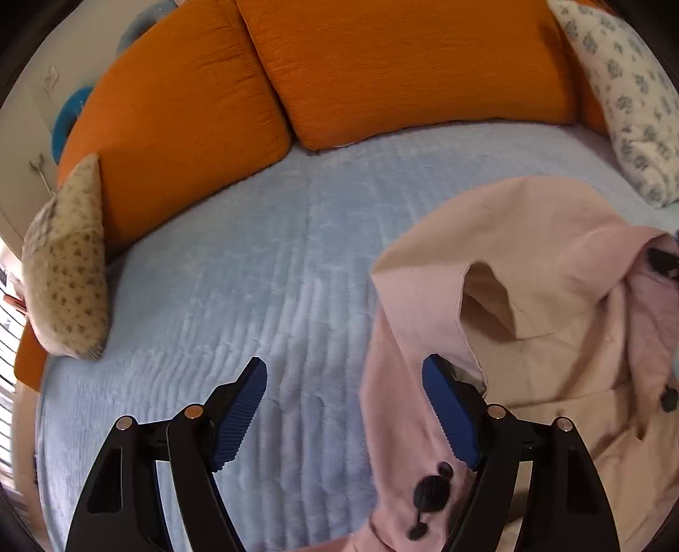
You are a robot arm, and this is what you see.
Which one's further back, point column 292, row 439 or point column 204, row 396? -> point column 204, row 396
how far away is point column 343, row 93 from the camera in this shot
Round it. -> around 0.33m
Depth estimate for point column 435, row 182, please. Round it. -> around 0.30m
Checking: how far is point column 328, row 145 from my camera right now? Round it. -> around 0.41m
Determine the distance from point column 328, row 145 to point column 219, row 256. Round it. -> around 0.27m
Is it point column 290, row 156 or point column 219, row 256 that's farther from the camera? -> point column 290, row 156
